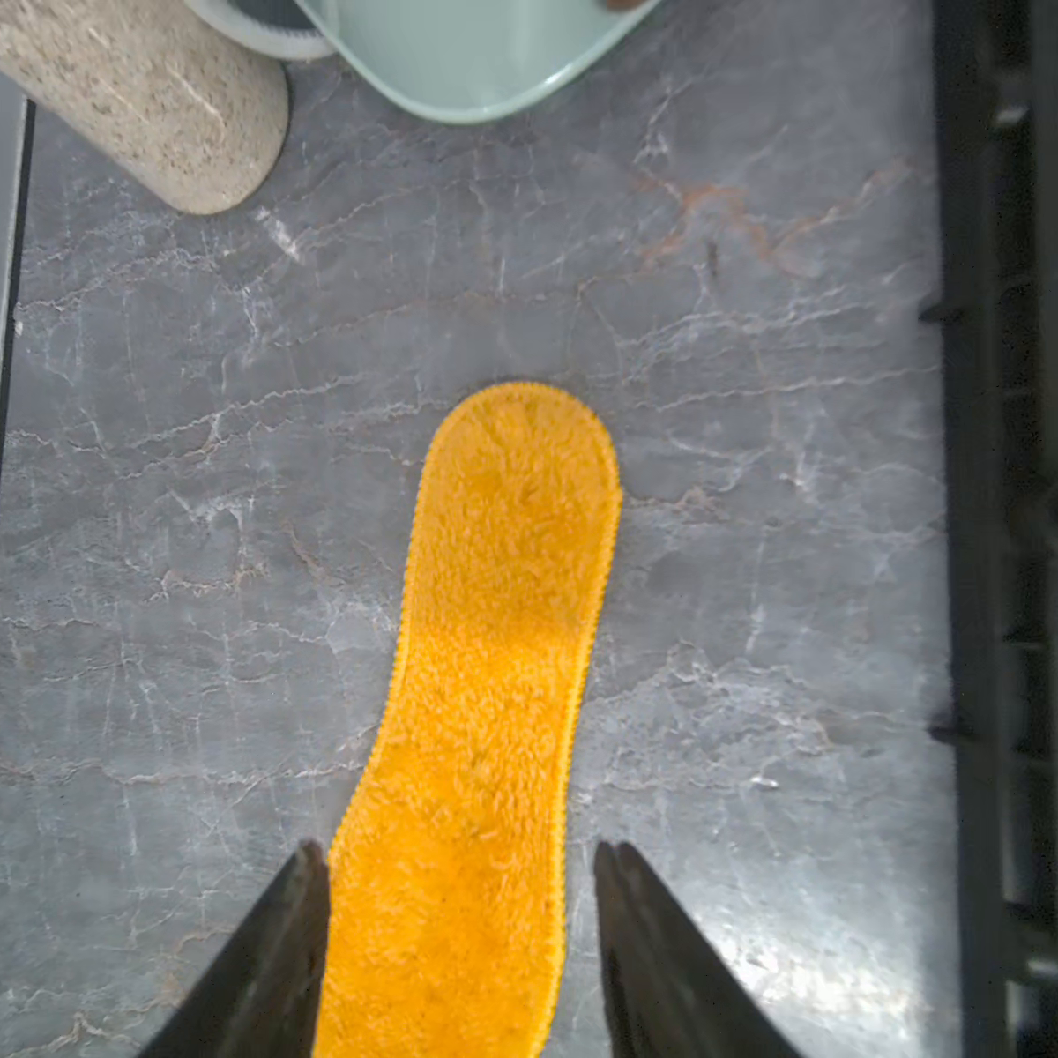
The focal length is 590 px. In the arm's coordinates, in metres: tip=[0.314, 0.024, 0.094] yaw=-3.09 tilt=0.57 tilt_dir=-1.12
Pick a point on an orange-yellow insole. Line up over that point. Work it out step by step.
Orange-yellow insole: pixel (490, 698)
Where the gripper would land: (529, 729)
Gap right in the picture ≈ -0.012 m
Gap up in the picture ≈ 0.009 m
Picture right, in the arm's axes = (cos(yaw), sin(yaw)) = (cos(-3.09), sin(-3.09)) = (-0.999, -0.052)
Picture up, in the arm's axes = (-sin(yaw), cos(yaw)) = (0.052, -0.999)
Move = gap right × picture right + gap up × picture up = -0.012 × (-0.999, -0.052) + 0.009 × (0.052, -0.999) = (0.012, -0.008) m
Target = tip + move = (0.314, 0.024) + (0.012, -0.008) = (0.326, 0.016) m
Distance to move = √(0.012² + (-0.008)²) = 0.014 m
Already lined up (within 0.02 m)? 0.014 < 0.02, so yes
